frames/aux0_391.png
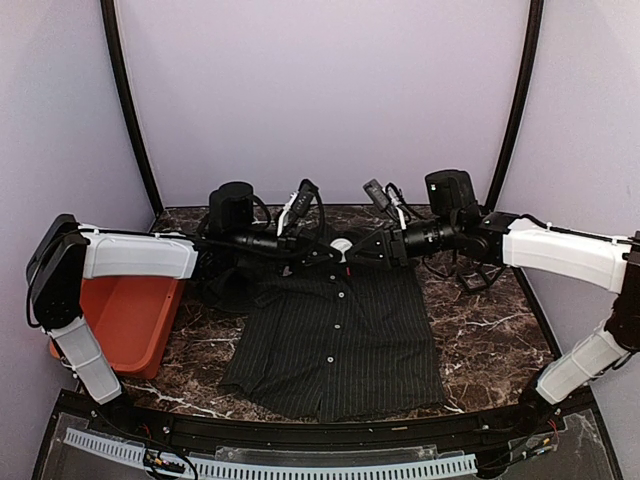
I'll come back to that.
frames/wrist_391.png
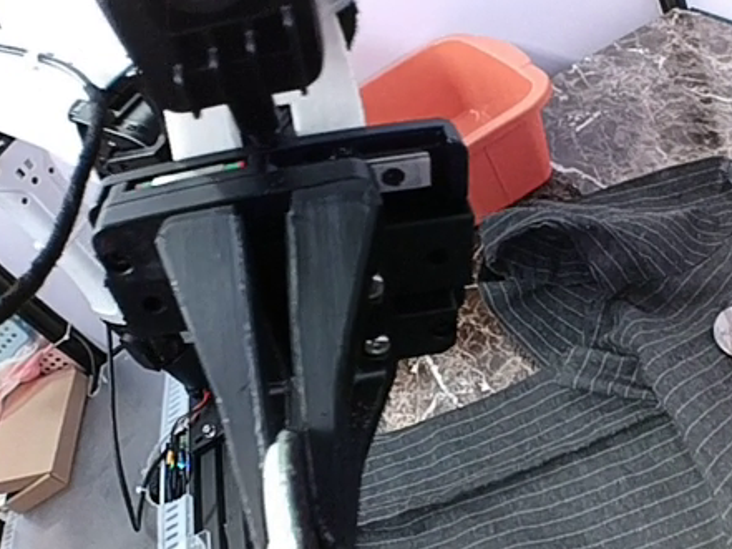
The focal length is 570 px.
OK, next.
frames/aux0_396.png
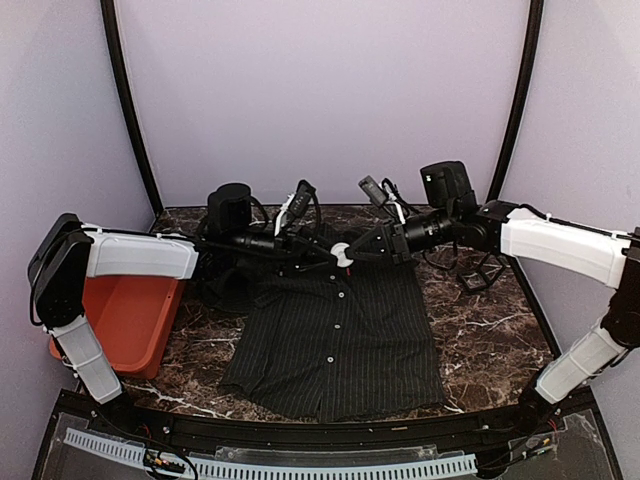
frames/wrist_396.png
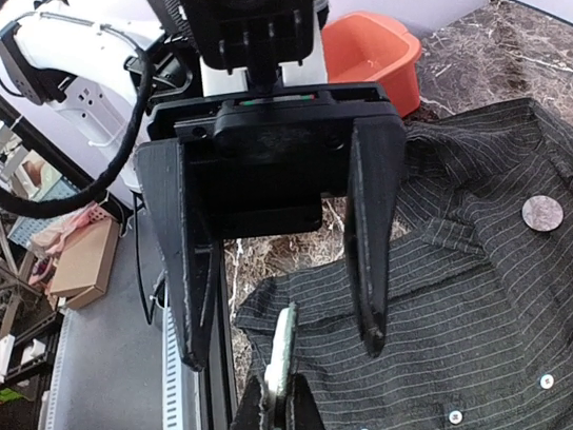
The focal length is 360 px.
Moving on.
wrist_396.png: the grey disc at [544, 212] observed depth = 29.5 cm
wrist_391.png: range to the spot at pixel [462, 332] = 46.5 cm
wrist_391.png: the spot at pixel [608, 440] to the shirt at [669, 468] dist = 4.5 cm
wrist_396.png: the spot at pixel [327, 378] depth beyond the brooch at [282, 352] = 24.7 cm
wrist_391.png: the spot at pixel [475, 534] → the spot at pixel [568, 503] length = 6.2 cm
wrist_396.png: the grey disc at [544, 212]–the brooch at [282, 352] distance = 32.8 cm
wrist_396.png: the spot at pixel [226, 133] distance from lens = 12.7 cm
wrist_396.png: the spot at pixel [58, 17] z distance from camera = 26.3 cm
